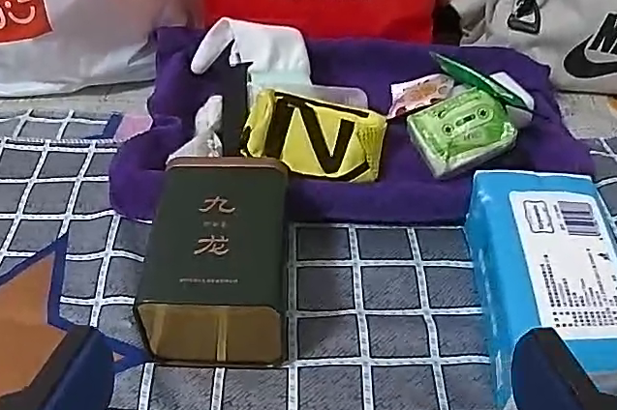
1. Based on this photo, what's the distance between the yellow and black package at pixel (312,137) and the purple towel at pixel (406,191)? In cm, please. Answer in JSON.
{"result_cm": 9.2}
